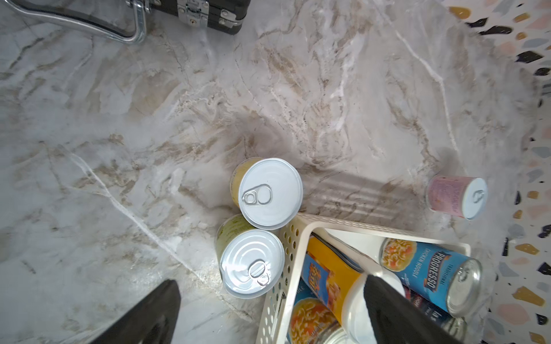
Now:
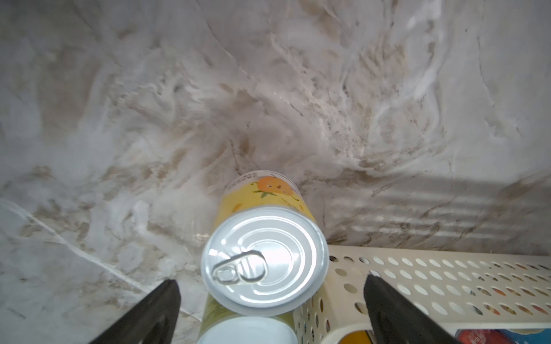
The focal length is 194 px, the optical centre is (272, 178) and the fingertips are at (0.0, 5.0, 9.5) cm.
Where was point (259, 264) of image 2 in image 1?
[268, 193]
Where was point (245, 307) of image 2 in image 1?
[257, 223]
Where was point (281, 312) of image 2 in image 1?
[277, 227]
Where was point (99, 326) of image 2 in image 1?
[107, 283]
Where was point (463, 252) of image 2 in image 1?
[370, 224]
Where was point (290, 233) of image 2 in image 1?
[285, 176]
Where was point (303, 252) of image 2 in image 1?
[290, 189]
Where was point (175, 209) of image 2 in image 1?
[201, 177]
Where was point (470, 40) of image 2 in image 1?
[356, 108]
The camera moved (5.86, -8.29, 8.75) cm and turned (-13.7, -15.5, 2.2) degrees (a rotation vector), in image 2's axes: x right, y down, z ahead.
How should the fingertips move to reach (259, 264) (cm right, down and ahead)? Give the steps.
Match in image 1: (268, 193)
Lens distortion: small
Without the rotation = (268, 193) rotated by (13.7, 15.5, -2.2) degrees = (322, 145)
Parallax in y = 145 - 264 = -119 px
Pixels from centre = 145 - 178 = -33 px
Depth = (focal length * move down - pixels from centre * move ahead) / parallax = (194 * (-8.29) - (-33) * 8.75) / (-119) = (-1608.26 - (-288.75)) / (-119) = -1319.51 / (-119) = 11.1 cm
Right of the camera ~ -0.7 cm
Down from the camera ~ 4.6 cm
From the fingertips = (right, down, depth) - fingertips = (-0.7, 4.6, 11.1) - (0.0, 5.0, 9.5) = (-0.7, -0.4, 1.6) cm
If I closed now, would that point be between the fingertips? no
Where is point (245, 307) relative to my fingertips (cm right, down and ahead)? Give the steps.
Match in image 1: (257, 223)
Lens distortion: small
Without the rotation = (257, 223) rotated by (13.7, 15.5, -2.2) degrees = (311, 175)
Parallax in y = 175 - 307 = -132 px
Pixels from centre = 175 - 178 = -3 px
Depth = (focal length * move down - pixels from centre * move ahead) / parallax = (194 * (-8.29) - (-3) * 8.75) / (-132) = (-1608.26 - (-26.25)) / (-132) = -1582.01 / (-132) = 12.0 cm
Right of the camera ~ -1.6 cm
Down from the camera ~ 7.5 cm
From the fingertips = (right, down, depth) - fingertips = (-1.6, 7.5, 12.0) - (0.0, 5.0, 9.5) = (-1.6, 2.5, 2.5) cm
If I closed now, would that point be between the fingertips? no
